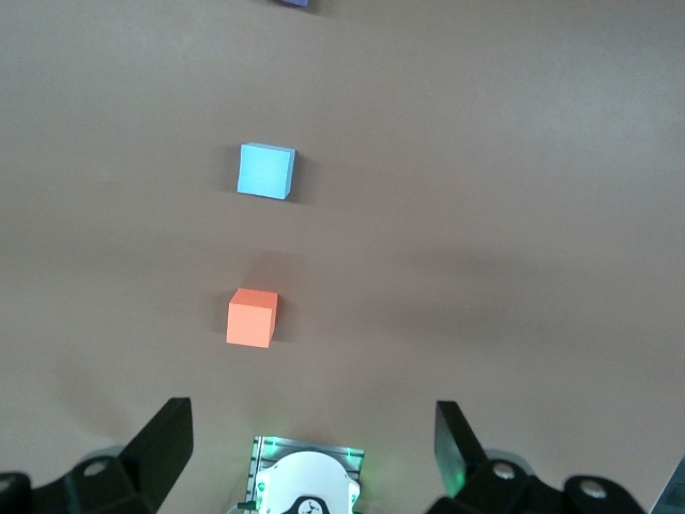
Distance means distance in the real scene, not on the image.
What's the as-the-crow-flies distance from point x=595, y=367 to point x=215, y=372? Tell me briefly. Best guess: 0.627 m.
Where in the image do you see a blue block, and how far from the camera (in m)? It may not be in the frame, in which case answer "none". x=265, y=170, 0.515 m
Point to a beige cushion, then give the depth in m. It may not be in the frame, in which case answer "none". none
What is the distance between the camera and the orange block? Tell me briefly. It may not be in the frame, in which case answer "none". 0.579 m from the camera.
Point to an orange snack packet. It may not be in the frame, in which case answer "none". none
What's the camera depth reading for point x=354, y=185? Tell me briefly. 0.584 m.
